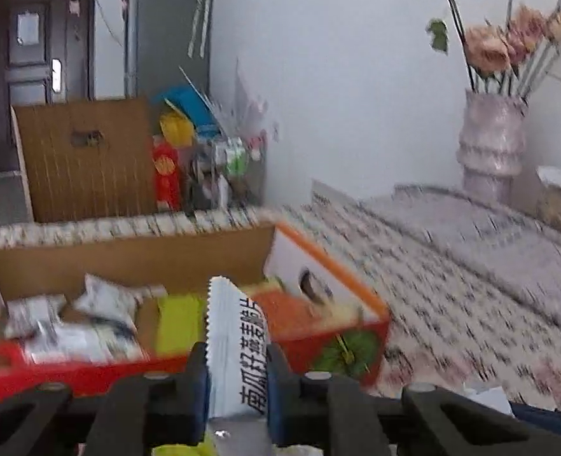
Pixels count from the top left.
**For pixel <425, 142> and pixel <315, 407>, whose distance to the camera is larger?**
Pixel <425, 142>

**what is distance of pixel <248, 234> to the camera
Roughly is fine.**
Approx. 526 mm

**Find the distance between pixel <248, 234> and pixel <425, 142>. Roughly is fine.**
Approx. 817 mm

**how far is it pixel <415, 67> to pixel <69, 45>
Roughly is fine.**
Approx. 4029 mm

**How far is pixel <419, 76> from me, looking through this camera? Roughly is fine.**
Approx. 1179 mm

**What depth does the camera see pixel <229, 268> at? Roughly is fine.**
Approx. 530 mm

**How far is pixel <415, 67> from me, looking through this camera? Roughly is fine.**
Approx. 1188 mm

